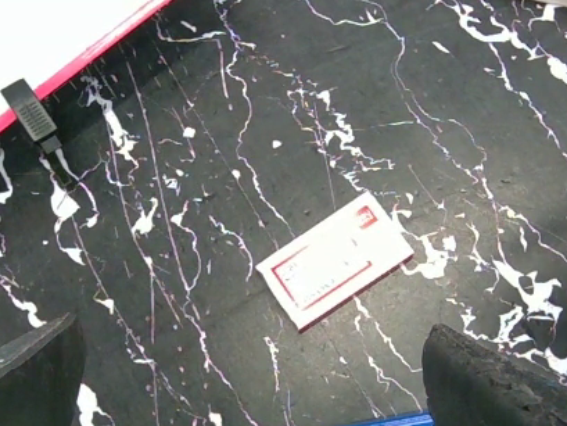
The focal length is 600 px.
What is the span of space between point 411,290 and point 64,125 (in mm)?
211

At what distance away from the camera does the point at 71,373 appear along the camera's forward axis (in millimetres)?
137

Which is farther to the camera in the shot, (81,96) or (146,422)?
(81,96)

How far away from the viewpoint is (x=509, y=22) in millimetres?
332

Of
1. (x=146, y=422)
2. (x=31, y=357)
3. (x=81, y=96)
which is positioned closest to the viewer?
(x=31, y=357)

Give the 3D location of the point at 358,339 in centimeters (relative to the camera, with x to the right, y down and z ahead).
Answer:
(3.7, 6.3, 29.5)

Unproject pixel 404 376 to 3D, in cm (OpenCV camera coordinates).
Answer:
(5.8, 8.0, 28.8)

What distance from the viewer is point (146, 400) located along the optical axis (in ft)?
0.969

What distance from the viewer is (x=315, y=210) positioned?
1.031 feet

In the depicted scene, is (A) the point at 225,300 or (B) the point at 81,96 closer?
(A) the point at 225,300

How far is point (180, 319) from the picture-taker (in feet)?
1.000

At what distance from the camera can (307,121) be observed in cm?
32.8

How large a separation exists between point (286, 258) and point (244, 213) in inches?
1.48

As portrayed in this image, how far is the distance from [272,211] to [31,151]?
5.63 inches

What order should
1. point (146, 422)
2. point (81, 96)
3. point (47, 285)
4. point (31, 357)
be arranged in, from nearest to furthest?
point (31, 357), point (146, 422), point (47, 285), point (81, 96)

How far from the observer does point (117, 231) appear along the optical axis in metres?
0.320

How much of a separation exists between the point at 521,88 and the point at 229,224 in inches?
6.62

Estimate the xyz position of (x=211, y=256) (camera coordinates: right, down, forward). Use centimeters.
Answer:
(-3.8, 2.3, 31.2)

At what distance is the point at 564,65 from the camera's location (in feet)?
1.060

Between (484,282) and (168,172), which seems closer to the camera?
(484,282)

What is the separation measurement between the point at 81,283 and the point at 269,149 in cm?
12.4

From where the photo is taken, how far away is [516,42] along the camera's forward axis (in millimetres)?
329

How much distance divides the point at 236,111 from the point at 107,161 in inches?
3.01
